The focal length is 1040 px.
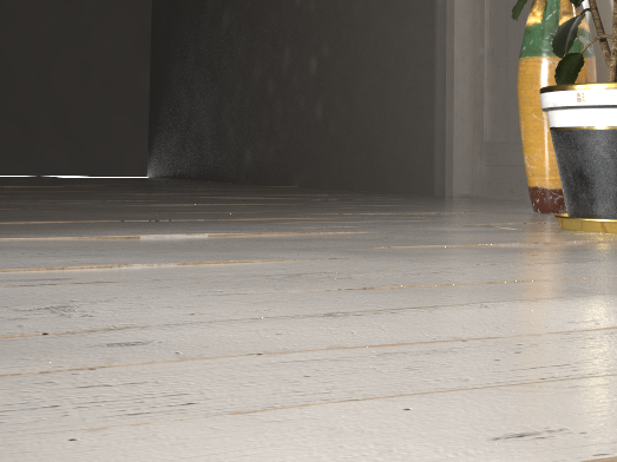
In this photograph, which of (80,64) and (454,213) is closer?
(454,213)

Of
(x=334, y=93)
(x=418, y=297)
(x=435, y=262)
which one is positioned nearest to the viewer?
(x=418, y=297)

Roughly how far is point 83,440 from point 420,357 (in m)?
0.29

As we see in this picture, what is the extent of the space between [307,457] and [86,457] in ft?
0.32

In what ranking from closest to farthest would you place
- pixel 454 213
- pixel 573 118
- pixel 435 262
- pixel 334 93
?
pixel 435 262 → pixel 573 118 → pixel 454 213 → pixel 334 93

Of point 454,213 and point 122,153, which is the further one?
point 122,153

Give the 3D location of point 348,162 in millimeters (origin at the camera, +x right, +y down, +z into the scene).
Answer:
(192, -330, 5005)

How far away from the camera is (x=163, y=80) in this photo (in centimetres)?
788

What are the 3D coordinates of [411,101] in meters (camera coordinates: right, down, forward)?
(0.44, -0.55, 4.44)

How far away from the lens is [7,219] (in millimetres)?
2302

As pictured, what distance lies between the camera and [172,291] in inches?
42.8

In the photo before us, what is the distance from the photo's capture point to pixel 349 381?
656 millimetres

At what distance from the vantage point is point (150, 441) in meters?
0.51

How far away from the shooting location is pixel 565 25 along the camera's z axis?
2284 mm

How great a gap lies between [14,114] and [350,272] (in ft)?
23.0

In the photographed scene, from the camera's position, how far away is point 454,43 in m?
4.19

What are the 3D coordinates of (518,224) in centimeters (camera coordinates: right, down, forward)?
(47, -1, 232)

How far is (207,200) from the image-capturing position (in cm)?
349

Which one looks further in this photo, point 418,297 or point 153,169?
point 153,169

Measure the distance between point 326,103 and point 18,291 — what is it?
421cm

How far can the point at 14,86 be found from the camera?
786 centimetres

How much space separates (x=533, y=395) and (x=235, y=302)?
0.45 metres

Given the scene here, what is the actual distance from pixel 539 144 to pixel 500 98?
4.41 feet
